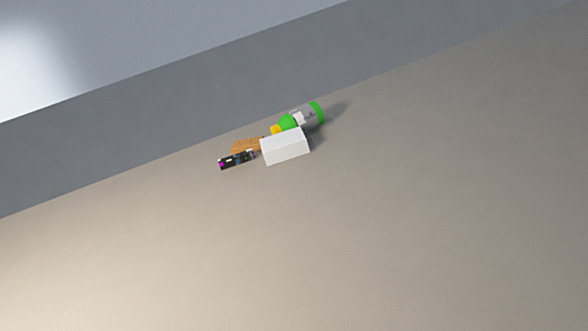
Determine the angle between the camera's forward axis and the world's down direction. 62 degrees
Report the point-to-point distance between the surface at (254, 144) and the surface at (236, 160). 5.4 cm
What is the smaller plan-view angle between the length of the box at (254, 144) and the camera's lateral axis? 9 degrees
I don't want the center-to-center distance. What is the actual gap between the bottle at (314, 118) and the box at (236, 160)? 5.3 cm
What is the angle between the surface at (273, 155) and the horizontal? 90 degrees
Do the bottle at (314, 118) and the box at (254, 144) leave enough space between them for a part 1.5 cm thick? Yes
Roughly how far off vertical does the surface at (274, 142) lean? 89 degrees
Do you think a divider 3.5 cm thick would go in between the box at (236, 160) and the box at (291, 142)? No
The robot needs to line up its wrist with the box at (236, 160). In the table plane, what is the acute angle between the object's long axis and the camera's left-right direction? 12 degrees
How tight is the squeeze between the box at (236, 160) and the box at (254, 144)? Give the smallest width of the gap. 1.8 cm
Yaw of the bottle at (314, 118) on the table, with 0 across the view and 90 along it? 28 degrees
